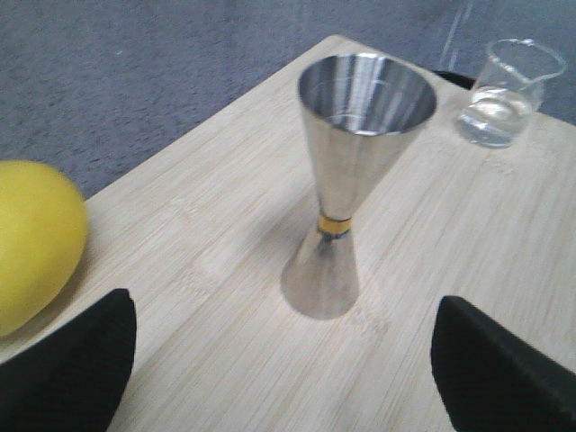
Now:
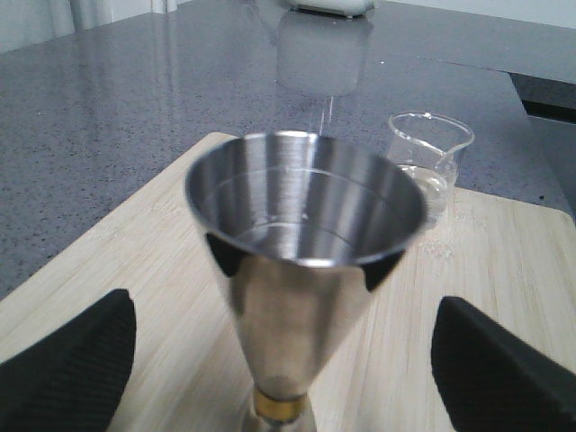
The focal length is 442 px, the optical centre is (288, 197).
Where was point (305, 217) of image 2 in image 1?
[366, 112]
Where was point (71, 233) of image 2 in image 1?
[213, 107]
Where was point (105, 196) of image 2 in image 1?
[239, 82]
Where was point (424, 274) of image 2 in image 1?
[479, 183]
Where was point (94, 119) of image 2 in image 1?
[235, 11]
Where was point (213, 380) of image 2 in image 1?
[297, 219]
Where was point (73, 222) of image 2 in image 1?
[215, 99]
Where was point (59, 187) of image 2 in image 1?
[207, 69]
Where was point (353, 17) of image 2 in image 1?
out of view
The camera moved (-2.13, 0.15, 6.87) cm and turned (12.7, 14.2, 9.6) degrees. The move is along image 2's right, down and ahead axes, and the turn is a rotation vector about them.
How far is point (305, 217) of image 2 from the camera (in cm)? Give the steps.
Same point in image 1: (366, 112)
Lens distortion: small
With the camera's turn undone = (366, 112) rotated by (-12.7, -14.2, -9.6) degrees = (249, 209)
Parallax in x = 249 - 305 = -56 px
Pixels from centre = 249 - 288 = -39 px
Depth = (focal length * move right - pixels from centre * move ahead) / parallax = (442 * (-2.13) - (-39) * 6.87) / (-56) = (-941.46 - (-267.93)) / (-56) = -673.53 / (-56) = 12.0 cm
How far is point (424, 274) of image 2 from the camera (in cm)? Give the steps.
Same point in image 1: (479, 183)
Lens distortion: small
With the camera's turn undone = (479, 183) rotated by (-12.7, -14.2, -9.6) degrees = (364, 258)
Parallax in x = 364 - 424 = -60 px
Pixels from centre = 364 - 288 = 76 px
Depth = (focal length * move right - pixels from centre * move ahead) / parallax = (442 * (-2.13) - 76 * 6.87) / (-60) = (-941.46 - 522.12) / (-60) = -1463.58 / (-60) = 24.4 cm
